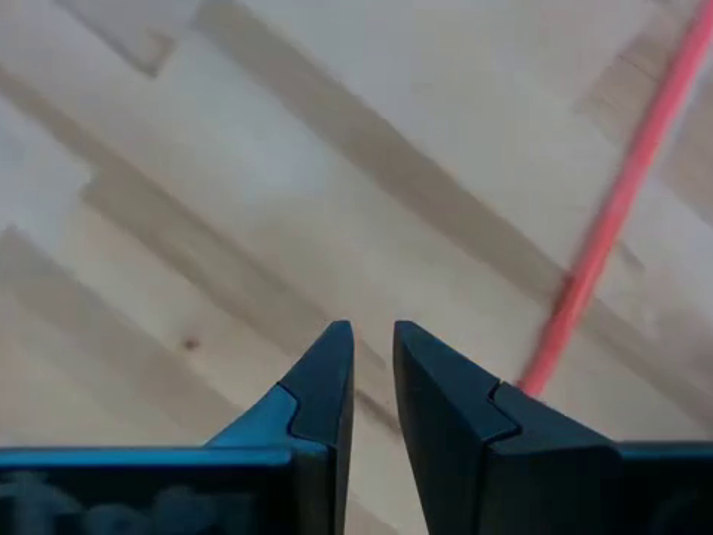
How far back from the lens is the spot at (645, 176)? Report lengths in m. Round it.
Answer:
0.17 meters
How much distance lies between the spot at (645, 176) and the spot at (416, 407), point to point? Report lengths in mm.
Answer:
137 millimeters
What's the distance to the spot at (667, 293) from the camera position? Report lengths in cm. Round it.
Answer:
18 centimeters
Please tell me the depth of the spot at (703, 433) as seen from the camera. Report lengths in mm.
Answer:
190 millimeters
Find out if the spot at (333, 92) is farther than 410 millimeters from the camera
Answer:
no
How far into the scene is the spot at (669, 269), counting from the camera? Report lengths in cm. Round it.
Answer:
18 centimeters
